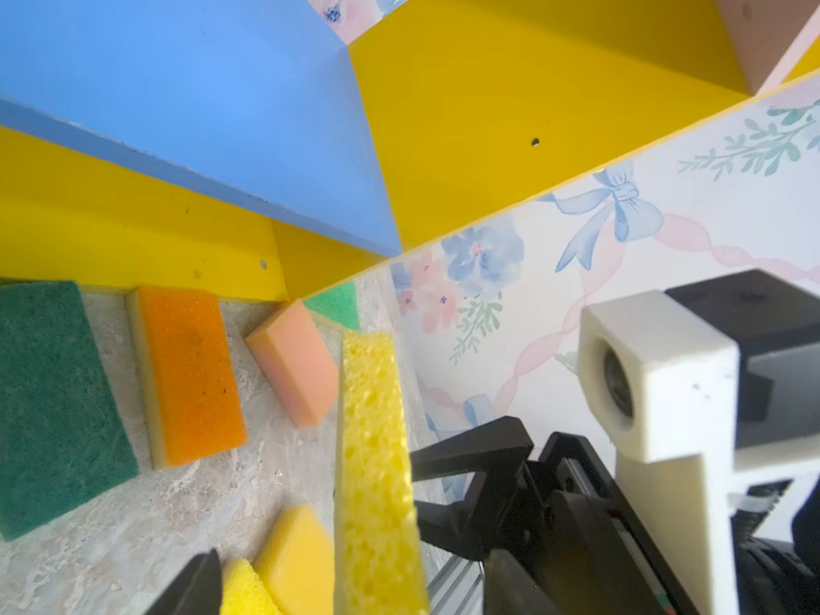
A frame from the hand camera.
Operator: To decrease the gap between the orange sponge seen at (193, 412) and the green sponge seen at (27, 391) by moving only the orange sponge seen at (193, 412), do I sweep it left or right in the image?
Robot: left
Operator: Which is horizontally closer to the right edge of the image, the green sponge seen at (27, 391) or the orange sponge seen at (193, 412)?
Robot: the orange sponge
